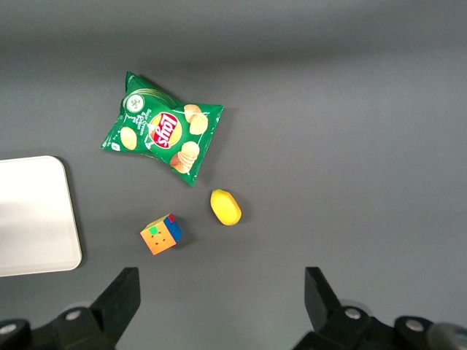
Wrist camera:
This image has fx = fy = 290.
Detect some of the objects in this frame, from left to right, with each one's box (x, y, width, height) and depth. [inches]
1. green chip bag: [101, 72, 122, 114]; 20.4 in
2. colorful puzzle cube: [141, 214, 41, 40]; 21.6 in
3. yellow lemon: [210, 189, 32, 36]; 21.8 in

